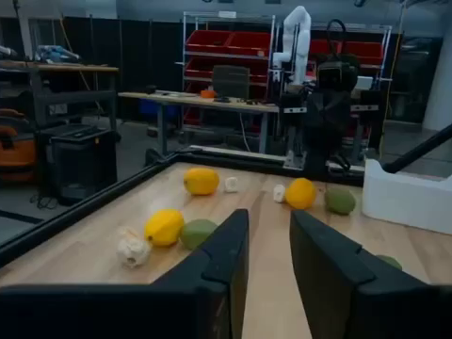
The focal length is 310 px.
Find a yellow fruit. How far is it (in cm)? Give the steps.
Pixel: (165, 224)
Edges: (144, 227), (182, 227)
Apparent span = 182 - 144 = 38 px
Actual span: about 5.1 cm
Distance from the camera = focal length * actual span / apparent span = 310 * 5.1 / 38 = 41.6 cm
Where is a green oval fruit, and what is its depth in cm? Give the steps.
Pixel: (341, 201)
Edges: (325, 201), (355, 201)
Apparent span = 355 - 325 = 30 px
Actual span: about 5.5 cm
Distance from the camera = focal length * actual span / apparent span = 310 * 5.5 / 30 = 56.8 cm
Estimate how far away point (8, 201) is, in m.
2.25
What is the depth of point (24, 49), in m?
3.49
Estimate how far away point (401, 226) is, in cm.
54.4
